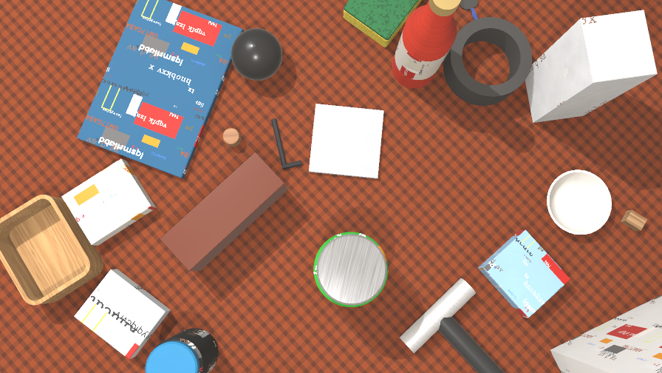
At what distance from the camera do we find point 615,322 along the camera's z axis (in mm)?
796

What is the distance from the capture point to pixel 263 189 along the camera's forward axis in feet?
2.49

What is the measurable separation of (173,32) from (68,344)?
43.0cm

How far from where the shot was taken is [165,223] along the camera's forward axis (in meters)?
0.82

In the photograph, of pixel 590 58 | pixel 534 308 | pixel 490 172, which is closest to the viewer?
pixel 590 58

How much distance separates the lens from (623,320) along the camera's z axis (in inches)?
31.03

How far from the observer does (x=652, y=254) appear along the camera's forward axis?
82.7 cm

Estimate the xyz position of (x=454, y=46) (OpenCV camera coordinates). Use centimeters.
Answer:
(15.9, -18.0, 80.8)

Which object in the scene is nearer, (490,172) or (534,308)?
(534,308)

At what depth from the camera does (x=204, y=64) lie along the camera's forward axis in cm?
83.8

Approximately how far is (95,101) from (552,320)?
666 millimetres

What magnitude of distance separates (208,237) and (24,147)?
297 millimetres

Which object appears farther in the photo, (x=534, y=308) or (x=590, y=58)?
(x=534, y=308)

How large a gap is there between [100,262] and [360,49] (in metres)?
0.44

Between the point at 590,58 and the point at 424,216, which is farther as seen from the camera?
the point at 424,216

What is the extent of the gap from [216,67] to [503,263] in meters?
0.46

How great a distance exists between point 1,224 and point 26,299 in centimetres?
10.0

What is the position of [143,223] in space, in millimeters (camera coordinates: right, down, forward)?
(-247, 49, 823)

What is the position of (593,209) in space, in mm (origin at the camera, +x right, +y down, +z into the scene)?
(348, 30, 828)

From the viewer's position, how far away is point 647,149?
0.84m

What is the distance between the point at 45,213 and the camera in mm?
820

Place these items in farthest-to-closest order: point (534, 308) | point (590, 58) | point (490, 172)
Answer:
point (490, 172) > point (534, 308) > point (590, 58)

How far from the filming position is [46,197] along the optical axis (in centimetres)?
77.9
